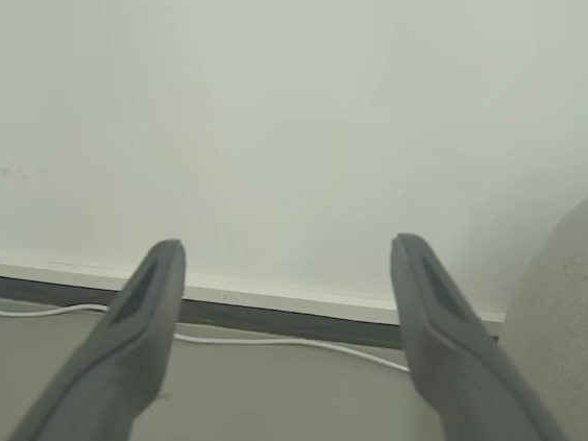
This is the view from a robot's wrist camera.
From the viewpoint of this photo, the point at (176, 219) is 61.0 centimeters away.
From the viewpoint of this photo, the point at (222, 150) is 54.0 centimeters away.
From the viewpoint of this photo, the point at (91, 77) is 52.1 centimeters away.
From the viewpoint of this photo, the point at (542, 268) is 35.0 centimeters away.
